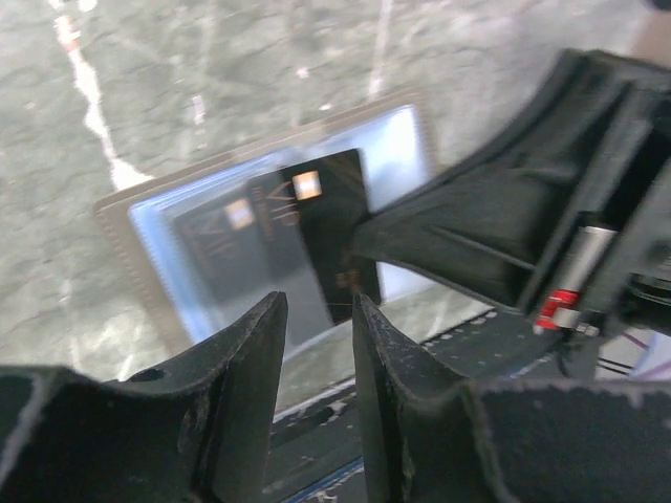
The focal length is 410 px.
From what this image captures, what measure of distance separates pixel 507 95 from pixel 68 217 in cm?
23.1

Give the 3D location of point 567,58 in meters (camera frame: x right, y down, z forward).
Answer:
(0.091, -0.077, 0.159)

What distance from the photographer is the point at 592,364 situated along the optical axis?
13.69 inches

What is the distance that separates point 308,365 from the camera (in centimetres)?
22.2

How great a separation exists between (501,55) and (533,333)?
19.7 centimetres

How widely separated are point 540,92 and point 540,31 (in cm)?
9.8

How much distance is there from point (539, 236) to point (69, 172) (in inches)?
7.21

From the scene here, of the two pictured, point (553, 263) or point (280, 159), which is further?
point (280, 159)

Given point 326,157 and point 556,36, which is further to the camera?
point 556,36

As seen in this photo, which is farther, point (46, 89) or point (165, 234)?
point (165, 234)

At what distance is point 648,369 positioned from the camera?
41.6cm

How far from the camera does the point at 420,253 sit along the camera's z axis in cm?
18.7

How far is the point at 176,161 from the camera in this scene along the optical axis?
0.165 metres

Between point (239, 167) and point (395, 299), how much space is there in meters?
0.116

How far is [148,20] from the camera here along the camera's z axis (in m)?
0.148

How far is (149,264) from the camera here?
170 millimetres

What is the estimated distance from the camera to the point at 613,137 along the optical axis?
0.134m

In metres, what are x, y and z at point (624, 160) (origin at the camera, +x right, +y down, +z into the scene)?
(0.098, -0.032, 0.137)

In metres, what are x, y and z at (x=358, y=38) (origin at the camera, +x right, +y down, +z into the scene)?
(0.011, -0.099, 0.187)

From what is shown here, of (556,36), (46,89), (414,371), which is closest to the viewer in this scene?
(414,371)

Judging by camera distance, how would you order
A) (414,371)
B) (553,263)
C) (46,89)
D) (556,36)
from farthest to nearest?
(556,36), (553,263), (46,89), (414,371)

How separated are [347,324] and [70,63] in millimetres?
164

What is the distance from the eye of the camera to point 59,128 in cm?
14.5
